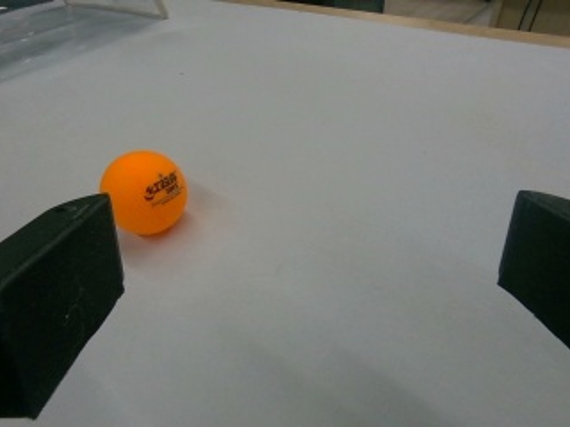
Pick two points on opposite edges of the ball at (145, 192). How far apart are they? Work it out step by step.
Physical size ≈ 4.1 cm
Edges: (126, 153), (164, 229)
Size in pixels = √((164 - 126)² + (229 - 153)²) = 85 px
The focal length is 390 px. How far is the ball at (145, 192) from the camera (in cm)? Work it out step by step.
Depth = focal length × physical size / size in pixels = 390 × 4.1 / 85 = 18.8 cm
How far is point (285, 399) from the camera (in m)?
0.13
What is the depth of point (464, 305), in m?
0.15
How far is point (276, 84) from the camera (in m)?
0.31
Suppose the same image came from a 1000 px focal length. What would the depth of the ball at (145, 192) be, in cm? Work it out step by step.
Depth = focal length × physical size / size in pixels = 1000 × 4.1 / 85 = 48.2 cm
